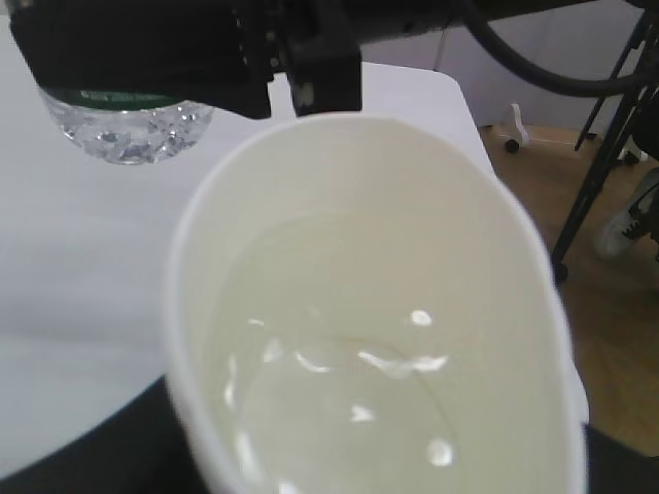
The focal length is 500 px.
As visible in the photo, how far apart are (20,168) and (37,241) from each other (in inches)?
2.86

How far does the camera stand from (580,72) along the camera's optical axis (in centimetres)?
179.4

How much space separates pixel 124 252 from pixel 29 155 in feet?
0.377

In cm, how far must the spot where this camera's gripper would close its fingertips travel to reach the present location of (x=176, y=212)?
21.2

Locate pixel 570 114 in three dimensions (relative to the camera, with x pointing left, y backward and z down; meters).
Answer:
(-0.902, -1.910, -0.432)

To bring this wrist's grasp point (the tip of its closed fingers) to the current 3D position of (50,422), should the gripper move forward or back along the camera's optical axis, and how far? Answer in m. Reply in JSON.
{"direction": "forward", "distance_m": 0.080}

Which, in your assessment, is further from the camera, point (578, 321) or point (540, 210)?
point (540, 210)

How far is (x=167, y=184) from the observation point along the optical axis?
0.325 m

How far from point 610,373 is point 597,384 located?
0.184 feet

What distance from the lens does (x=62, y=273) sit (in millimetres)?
259

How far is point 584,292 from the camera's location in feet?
4.462

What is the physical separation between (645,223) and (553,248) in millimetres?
239

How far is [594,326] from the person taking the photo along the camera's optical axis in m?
1.272

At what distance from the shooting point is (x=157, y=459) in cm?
6.8

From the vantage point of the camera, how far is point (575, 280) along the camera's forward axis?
1.395 m

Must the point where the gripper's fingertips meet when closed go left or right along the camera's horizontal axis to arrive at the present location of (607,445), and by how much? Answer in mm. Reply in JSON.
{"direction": "right", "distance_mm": 36}

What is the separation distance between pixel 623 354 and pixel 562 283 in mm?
231

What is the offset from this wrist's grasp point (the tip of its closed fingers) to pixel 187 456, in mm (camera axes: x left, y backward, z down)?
(23, 44, 2)

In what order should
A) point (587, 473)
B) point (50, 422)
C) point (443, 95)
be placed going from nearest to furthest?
1. point (587, 473)
2. point (50, 422)
3. point (443, 95)

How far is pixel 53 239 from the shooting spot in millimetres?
276

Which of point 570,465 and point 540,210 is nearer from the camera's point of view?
point 570,465

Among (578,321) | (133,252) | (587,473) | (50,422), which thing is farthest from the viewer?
(578,321)

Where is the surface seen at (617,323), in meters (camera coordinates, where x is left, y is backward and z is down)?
(-0.727, -1.292, 0.236)

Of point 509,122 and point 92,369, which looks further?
point 509,122

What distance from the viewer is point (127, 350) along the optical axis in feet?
0.753

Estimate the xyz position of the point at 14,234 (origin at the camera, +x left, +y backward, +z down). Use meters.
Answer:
(0.169, -0.274, 0.002)

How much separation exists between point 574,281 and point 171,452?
58.74 inches
